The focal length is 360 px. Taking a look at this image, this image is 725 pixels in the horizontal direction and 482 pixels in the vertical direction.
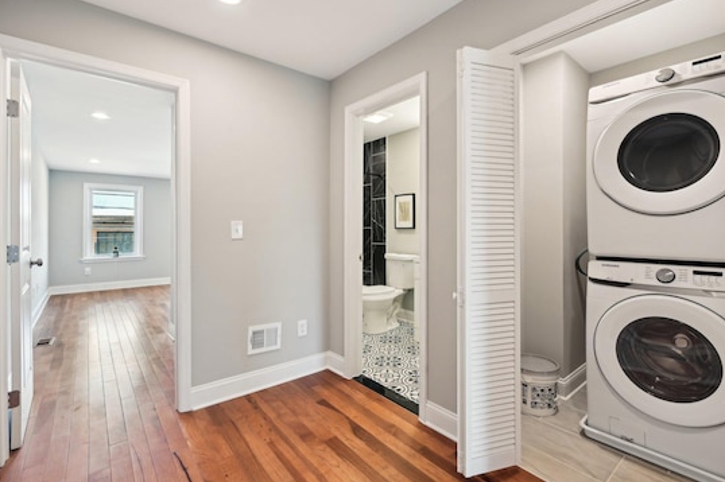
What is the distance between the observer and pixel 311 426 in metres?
2.17

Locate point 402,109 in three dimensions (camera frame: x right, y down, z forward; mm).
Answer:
(412, -1344, 3574)

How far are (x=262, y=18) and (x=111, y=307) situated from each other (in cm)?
540

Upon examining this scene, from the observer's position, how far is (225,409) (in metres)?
2.38

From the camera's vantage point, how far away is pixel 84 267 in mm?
7188

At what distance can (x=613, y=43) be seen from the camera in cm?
230

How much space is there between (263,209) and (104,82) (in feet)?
5.60

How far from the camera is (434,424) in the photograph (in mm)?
2119

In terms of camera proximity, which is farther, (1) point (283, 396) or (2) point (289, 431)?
(1) point (283, 396)

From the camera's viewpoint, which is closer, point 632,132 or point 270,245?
point 632,132

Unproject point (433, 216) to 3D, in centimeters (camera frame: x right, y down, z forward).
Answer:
(43, -15, 213)

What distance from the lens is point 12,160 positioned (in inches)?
75.0

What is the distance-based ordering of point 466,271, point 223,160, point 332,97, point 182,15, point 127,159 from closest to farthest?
point 466,271 → point 182,15 → point 223,160 → point 332,97 → point 127,159

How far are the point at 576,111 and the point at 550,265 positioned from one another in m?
1.18

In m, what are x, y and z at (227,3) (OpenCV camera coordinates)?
(-0.75, -1.32, 1.95)

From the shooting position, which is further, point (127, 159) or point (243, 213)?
point (127, 159)

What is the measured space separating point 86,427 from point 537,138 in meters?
3.49

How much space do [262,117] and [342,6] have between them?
1.00 meters

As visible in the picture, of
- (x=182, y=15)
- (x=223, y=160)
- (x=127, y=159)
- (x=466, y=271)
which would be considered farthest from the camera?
(x=127, y=159)

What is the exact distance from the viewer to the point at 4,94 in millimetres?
1786

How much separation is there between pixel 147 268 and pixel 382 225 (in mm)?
5868

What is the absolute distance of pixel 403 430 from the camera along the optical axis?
2.11 meters

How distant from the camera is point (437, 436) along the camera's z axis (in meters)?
2.04
